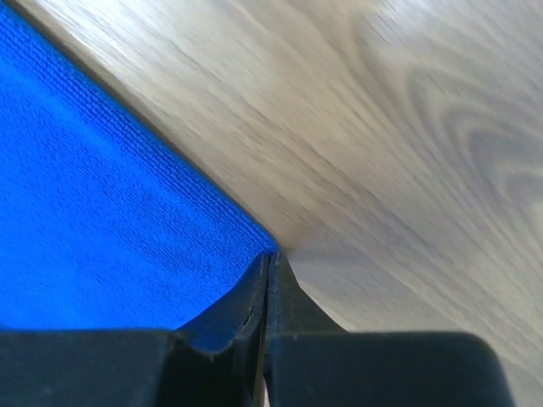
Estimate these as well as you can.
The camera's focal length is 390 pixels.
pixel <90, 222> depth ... 15.7 centimetres.
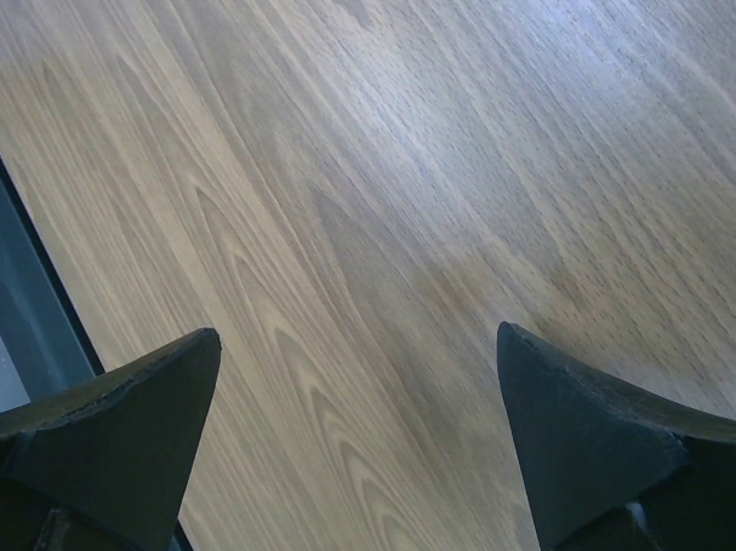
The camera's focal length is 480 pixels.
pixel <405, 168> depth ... 19.0 centimetres.
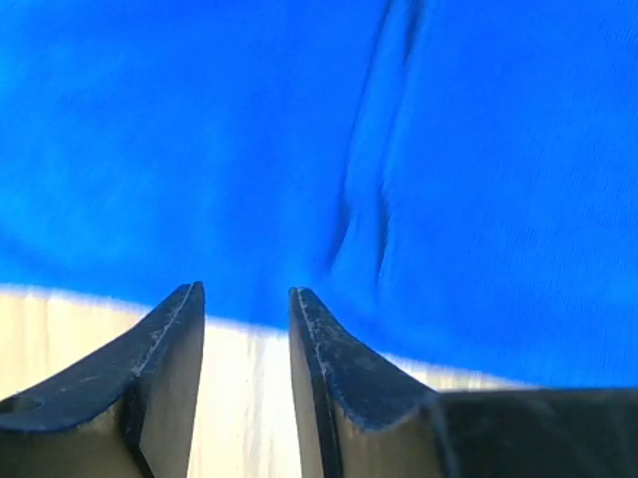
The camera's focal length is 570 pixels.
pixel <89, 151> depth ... 20.9 centimetres.
